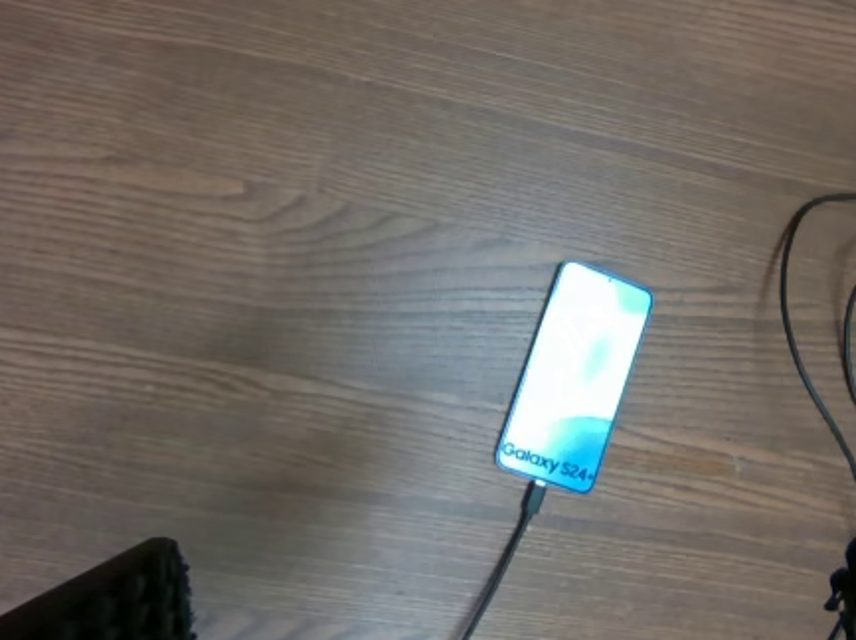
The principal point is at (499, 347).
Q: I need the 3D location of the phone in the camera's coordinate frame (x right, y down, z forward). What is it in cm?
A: (6.7, -1.1, 46.8)
